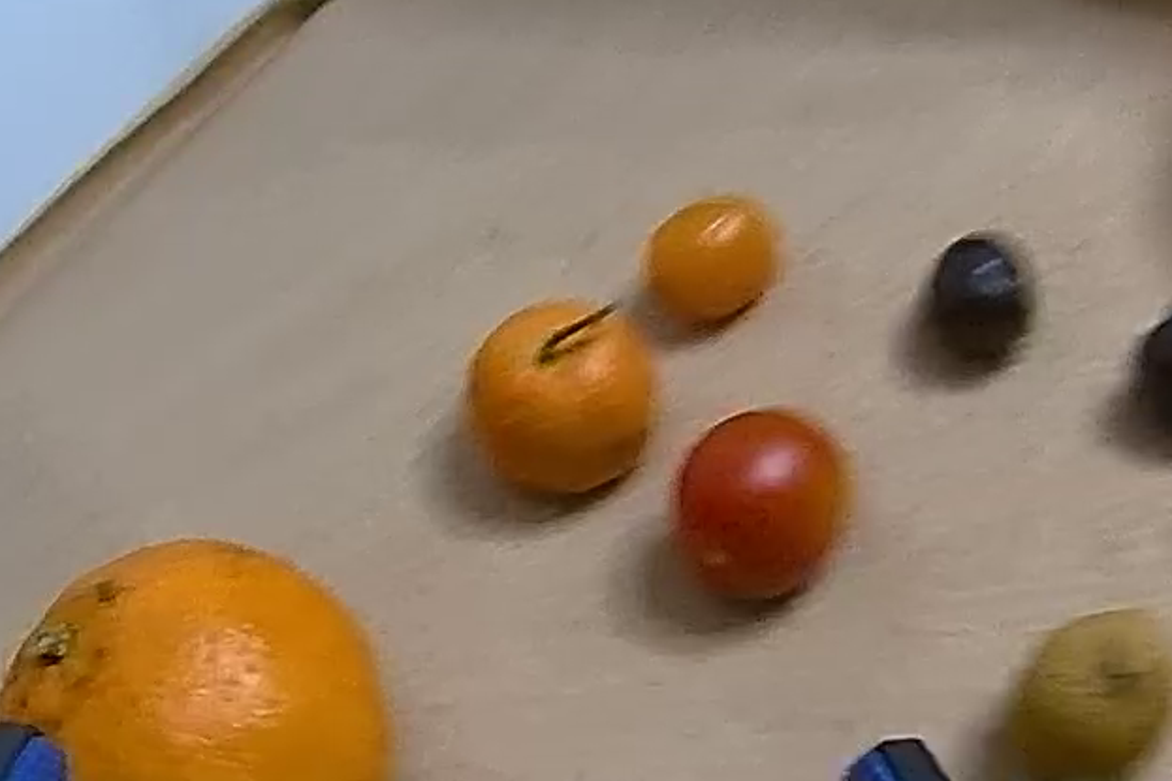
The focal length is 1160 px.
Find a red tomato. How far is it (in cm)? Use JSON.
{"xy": [766, 486], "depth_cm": 18.6}
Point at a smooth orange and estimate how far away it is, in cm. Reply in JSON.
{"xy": [211, 699], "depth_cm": 17.1}
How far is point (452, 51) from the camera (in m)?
0.340
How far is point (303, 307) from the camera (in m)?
0.295
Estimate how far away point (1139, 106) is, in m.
0.221
